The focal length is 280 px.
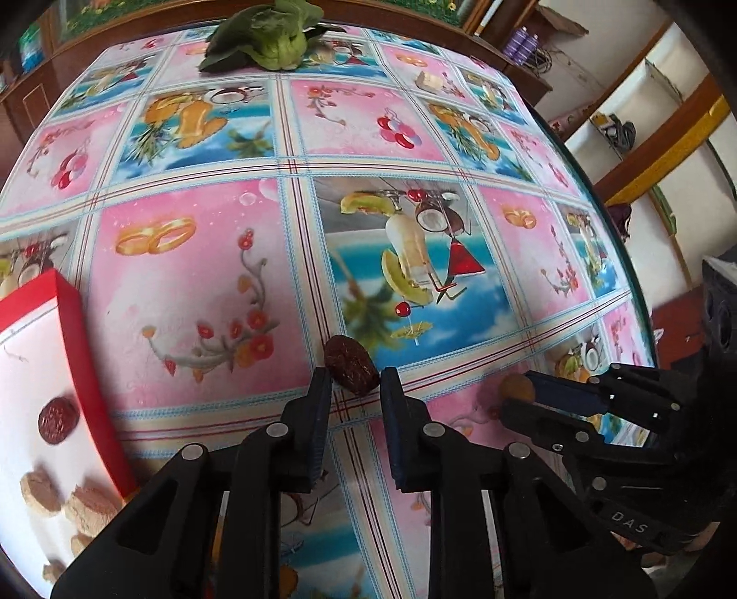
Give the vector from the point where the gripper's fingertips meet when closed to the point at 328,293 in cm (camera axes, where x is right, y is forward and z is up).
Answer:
(-1.4, 1.8, 3.9)

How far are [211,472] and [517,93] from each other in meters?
0.69

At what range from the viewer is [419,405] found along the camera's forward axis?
9.2cm

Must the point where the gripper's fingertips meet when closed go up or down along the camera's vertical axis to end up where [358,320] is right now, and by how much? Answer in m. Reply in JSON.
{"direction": "up", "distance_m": 0.026}

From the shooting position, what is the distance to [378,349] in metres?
0.14

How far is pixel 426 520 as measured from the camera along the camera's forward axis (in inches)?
4.61

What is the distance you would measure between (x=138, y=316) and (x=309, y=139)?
6.54 inches

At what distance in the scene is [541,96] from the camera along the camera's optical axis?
1010mm

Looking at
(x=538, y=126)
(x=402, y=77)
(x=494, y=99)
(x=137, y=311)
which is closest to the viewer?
(x=137, y=311)

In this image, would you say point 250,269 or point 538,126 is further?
point 538,126

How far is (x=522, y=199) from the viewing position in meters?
0.24

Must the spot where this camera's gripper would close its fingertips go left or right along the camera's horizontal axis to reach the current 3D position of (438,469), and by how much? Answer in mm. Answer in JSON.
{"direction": "right", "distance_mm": 23}

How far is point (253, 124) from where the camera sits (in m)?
0.18

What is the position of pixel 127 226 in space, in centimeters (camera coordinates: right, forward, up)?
(-13.7, 12.6, 4.6)

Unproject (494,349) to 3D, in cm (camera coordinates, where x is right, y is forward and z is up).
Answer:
(9.1, 16.6, -3.0)

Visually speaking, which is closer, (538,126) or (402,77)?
(402,77)

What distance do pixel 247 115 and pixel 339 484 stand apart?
25.8 cm

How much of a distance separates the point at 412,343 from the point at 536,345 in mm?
108

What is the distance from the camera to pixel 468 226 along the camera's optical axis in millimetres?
197

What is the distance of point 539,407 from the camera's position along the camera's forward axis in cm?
11.2

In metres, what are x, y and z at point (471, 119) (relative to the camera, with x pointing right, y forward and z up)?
(0.148, 0.281, 0.230)

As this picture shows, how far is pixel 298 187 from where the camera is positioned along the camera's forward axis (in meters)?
0.17

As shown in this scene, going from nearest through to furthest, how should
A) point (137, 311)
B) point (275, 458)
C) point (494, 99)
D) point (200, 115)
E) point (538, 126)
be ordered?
point (275, 458) → point (137, 311) → point (200, 115) → point (494, 99) → point (538, 126)

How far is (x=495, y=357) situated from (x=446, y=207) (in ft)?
0.37

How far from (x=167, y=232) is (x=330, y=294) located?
10.2cm

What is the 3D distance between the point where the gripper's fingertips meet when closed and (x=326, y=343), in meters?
0.02

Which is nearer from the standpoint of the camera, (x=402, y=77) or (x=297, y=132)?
(x=297, y=132)
